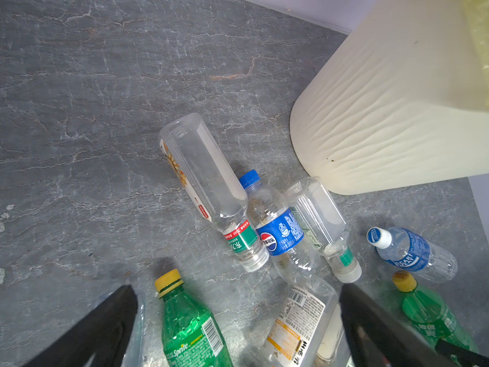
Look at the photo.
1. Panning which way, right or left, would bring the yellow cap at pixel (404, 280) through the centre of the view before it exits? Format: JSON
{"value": "right"}
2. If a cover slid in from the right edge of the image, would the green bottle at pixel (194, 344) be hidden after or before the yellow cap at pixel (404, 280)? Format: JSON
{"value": "after"}
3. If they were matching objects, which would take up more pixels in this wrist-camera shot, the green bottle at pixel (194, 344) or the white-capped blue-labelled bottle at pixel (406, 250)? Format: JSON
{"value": "the green bottle"}
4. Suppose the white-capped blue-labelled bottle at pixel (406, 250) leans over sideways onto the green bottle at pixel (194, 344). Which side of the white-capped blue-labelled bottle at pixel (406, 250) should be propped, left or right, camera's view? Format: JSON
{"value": "left"}
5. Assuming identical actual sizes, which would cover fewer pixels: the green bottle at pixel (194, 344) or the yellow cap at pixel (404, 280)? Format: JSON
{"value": "the yellow cap"}
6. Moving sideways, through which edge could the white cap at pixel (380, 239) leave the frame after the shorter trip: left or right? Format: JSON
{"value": "right"}
